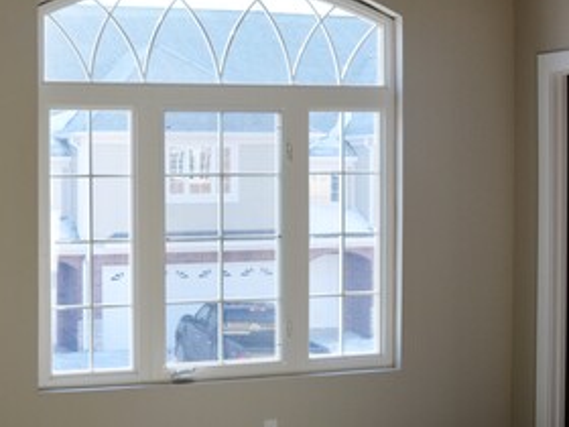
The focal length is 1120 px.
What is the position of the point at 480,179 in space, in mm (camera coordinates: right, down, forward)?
(957, -169, 5653)

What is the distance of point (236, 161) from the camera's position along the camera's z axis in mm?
5249

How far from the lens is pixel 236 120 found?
5236mm

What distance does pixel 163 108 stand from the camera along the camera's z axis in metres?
5.06

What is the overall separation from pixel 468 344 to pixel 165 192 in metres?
1.72

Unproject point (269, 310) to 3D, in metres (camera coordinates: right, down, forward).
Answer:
(-0.08, 0.45, 5.34)

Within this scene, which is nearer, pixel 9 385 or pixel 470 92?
pixel 9 385

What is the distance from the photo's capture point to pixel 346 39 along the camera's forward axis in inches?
214

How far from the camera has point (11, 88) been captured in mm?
4689

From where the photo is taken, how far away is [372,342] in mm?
5568

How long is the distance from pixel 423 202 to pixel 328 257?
539 millimetres

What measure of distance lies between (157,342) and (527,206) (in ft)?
6.37

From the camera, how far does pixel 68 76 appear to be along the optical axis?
4909mm

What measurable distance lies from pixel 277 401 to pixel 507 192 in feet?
5.14

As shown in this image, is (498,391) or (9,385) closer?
(9,385)

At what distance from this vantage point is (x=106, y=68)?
497 centimetres

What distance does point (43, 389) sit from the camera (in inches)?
191

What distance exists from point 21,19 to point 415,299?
2.31m

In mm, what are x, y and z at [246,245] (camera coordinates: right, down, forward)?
(-178, 147, 5282)

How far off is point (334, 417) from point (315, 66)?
1668 mm
